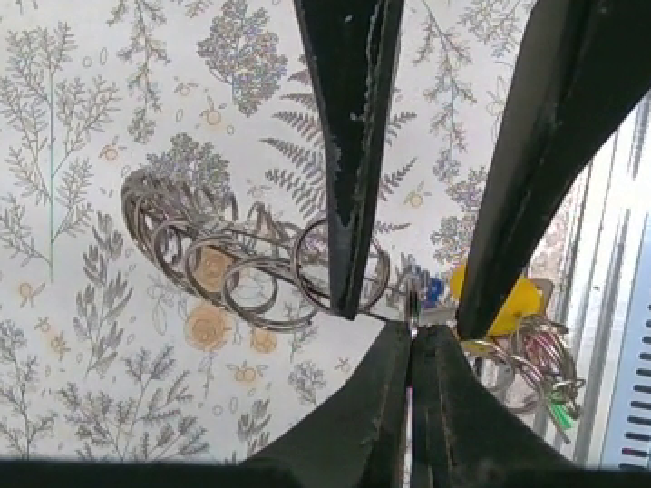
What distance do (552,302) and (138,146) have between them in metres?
0.29

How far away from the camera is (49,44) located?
1.596ft

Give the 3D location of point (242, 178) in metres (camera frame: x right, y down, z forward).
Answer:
(-0.053, -0.043, 0.472)

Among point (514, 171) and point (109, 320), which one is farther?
point (109, 320)

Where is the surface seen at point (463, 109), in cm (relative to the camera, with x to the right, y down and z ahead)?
(9.0, -8.7, 45.2)

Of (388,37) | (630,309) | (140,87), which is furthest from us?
(140,87)

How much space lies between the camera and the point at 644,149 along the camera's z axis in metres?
0.44

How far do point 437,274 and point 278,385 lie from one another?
12.8cm

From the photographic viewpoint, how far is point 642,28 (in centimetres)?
8.7

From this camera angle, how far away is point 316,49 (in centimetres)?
10.0

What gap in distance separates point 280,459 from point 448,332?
0.06 m

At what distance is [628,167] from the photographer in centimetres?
43.9

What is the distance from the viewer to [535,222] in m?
0.11

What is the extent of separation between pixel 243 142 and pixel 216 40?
6.8 centimetres

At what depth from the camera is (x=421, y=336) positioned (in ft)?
0.42

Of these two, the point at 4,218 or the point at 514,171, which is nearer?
the point at 514,171

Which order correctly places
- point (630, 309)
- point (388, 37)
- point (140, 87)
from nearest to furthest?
point (388, 37), point (630, 309), point (140, 87)

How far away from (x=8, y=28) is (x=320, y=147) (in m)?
0.22

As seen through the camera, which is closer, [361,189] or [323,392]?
[361,189]

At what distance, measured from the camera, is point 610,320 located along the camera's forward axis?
443 mm

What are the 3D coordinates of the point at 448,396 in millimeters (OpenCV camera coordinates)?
(17, 21, 96)

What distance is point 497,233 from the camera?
116 millimetres
